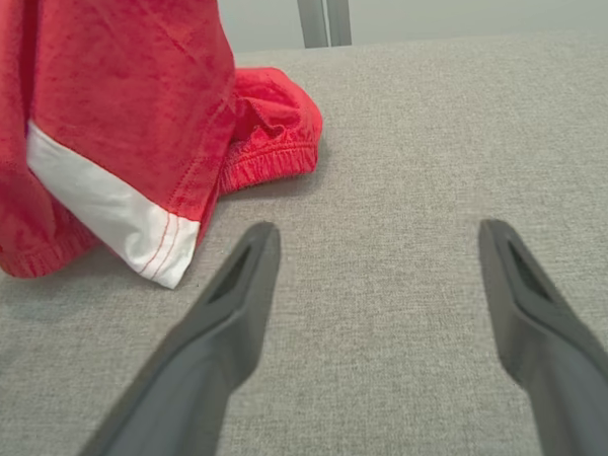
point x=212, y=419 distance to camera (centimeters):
7.7
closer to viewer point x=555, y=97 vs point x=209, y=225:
point x=209, y=225
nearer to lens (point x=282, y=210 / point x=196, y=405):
point x=196, y=405
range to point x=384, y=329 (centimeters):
21.7
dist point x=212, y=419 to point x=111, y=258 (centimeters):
21.0
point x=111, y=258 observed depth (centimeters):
27.0
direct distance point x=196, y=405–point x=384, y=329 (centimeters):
15.3
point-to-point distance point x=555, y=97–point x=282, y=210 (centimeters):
21.5
